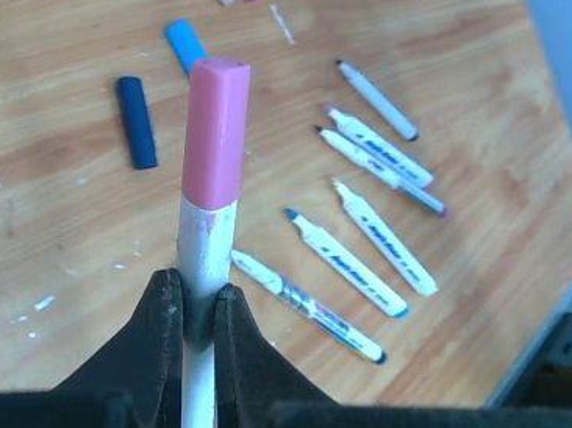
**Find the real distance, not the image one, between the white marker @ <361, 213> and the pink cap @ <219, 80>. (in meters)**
0.268 metres

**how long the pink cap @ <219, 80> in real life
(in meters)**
0.031 metres

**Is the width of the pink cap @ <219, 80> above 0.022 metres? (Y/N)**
N

